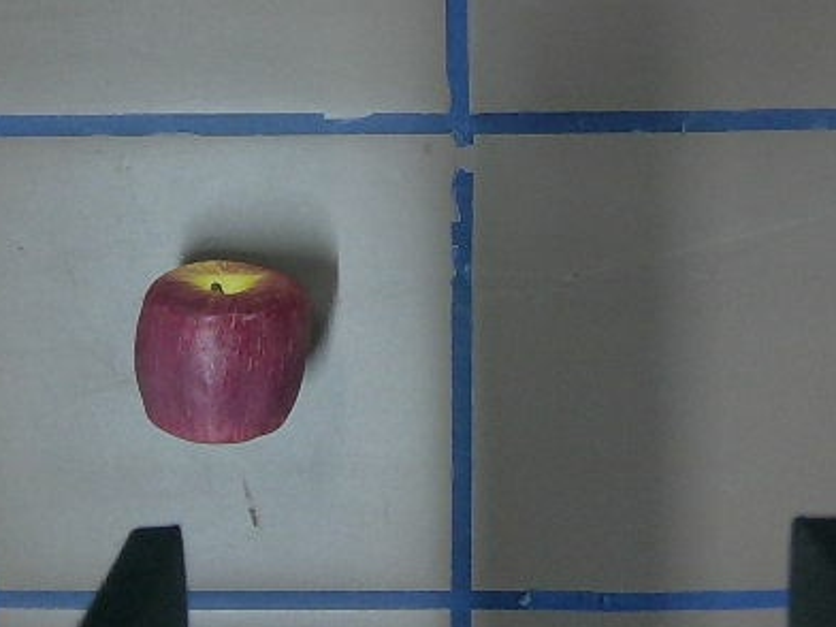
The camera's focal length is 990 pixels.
Q1. Would a move to the left bring the gripper in line with the apple at <224, 327>?
Options: Yes | No
A1. Yes

Q2. How far into the scene is the apple at <224, 327>, counting from the camera?
Options: 20.2 cm | 10.1 cm | 40.3 cm
A2. 40.3 cm

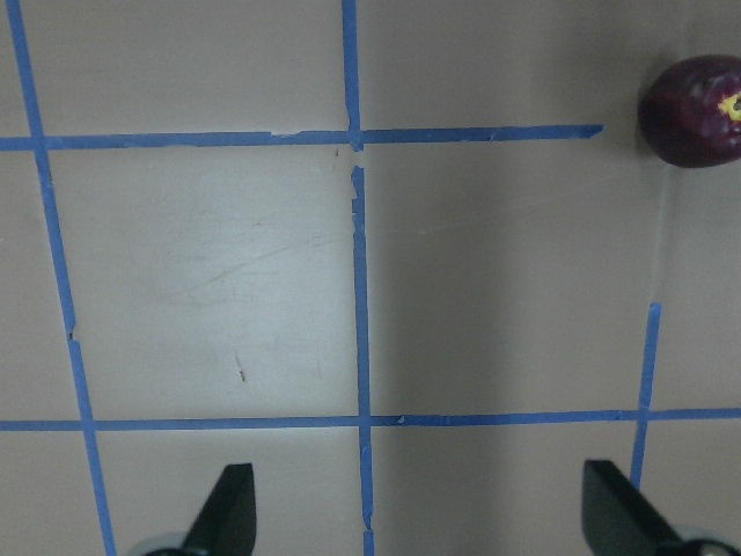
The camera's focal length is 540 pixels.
Q3. Would a move to the left bring the gripper in line with the apple?
Options: No | Yes
A3. No

Q4. How far into the scene is the apple, counting from the camera?
Options: 23.8 cm | 73.4 cm | 50.4 cm | 34.6 cm
A4. 34.6 cm

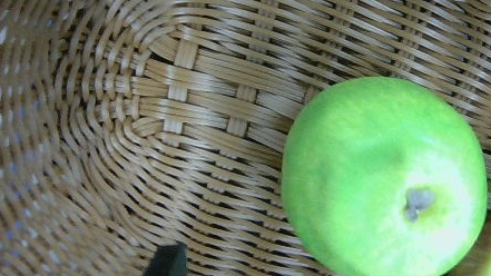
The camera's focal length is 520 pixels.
Q5. Would a move to the left bring the gripper in line with the apple at <383, 173>?
Options: No | Yes
A5. No

Q6. How far into the scene is the apple at <383, 173>, counting from the camera?
Options: 18.0 cm | 30.7 cm | 10.5 cm
A6. 18.0 cm

